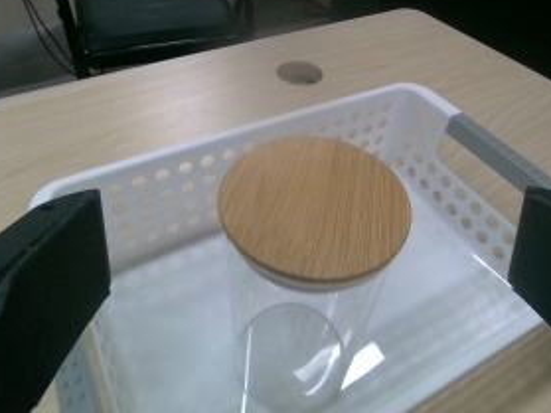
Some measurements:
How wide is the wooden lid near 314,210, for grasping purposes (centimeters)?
6.6

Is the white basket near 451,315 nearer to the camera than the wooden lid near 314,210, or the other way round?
wooden lid

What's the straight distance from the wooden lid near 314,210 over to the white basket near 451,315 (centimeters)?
16.4

